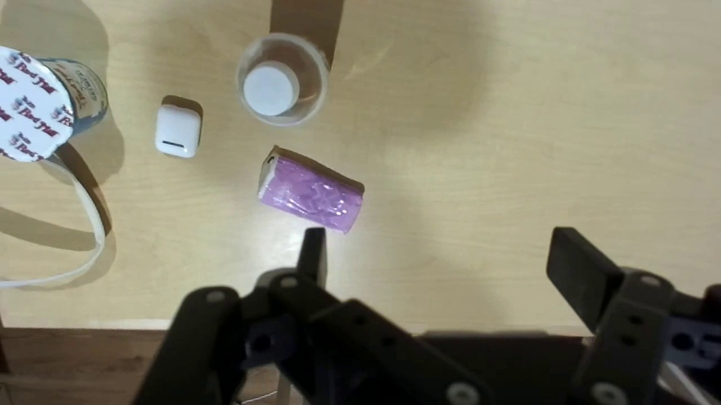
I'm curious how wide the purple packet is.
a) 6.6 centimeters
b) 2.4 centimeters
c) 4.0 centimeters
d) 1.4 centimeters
a
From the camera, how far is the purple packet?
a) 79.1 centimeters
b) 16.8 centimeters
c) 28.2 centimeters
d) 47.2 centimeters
d
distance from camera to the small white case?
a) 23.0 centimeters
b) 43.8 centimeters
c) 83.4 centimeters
b
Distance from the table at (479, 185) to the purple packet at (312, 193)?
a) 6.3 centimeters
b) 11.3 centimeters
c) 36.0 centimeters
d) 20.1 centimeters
d
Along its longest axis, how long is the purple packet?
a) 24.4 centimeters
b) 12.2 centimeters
b
